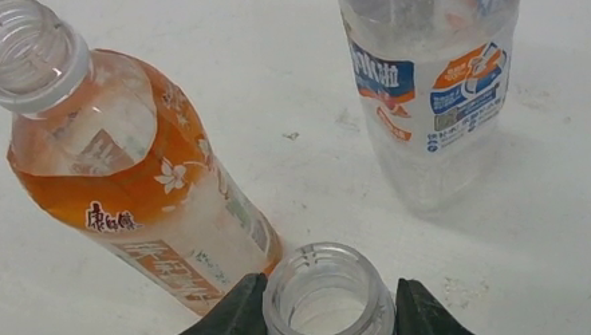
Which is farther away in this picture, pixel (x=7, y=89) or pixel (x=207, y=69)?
My answer is pixel (x=207, y=69).
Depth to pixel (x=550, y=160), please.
It's about 0.348 m away.
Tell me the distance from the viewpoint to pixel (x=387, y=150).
It's about 0.304 m away.
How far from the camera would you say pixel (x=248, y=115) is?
0.411 m or so.
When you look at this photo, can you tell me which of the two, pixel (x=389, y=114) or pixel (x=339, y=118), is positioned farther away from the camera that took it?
Pixel (x=339, y=118) is more distant.
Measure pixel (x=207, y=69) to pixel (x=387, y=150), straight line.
~0.186 m
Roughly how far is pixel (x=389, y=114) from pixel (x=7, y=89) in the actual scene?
Best guess: 0.155 m.
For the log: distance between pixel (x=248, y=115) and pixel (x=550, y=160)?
Straight line: 0.201 m.
